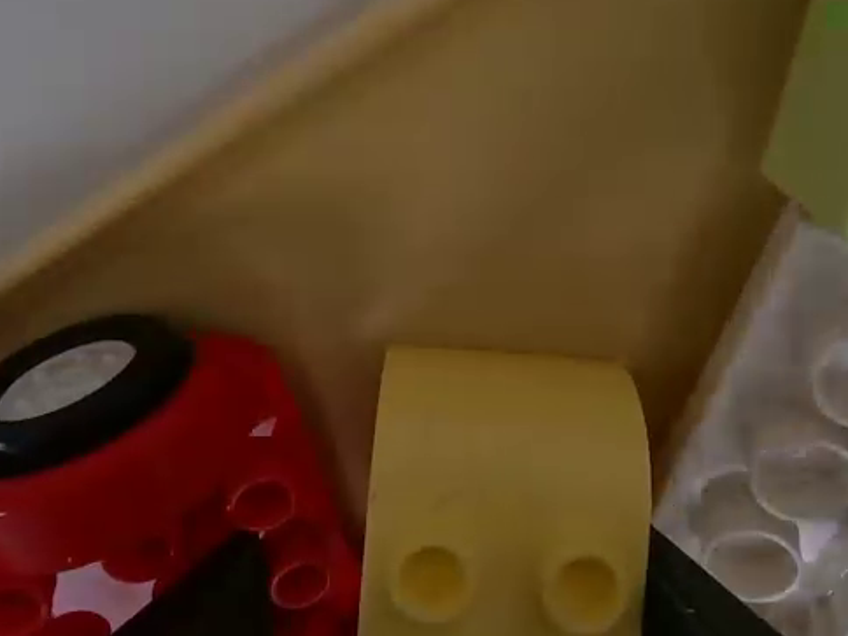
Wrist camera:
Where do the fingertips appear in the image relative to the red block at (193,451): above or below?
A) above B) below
B)
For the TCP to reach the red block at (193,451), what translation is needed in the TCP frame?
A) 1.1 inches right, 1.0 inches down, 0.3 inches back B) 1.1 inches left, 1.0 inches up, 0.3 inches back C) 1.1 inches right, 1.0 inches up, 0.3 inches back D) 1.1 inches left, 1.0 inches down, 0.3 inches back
B)
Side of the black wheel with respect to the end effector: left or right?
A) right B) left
B)
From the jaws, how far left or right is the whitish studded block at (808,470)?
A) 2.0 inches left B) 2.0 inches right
B)
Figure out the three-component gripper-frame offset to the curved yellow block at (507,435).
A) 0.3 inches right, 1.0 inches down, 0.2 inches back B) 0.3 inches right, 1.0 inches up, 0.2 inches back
B)
